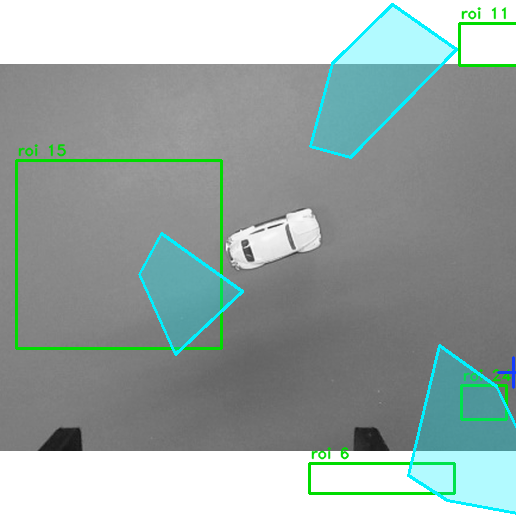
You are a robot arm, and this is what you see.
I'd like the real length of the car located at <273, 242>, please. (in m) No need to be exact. 0.11 m
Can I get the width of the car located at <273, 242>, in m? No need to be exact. 0.05 m
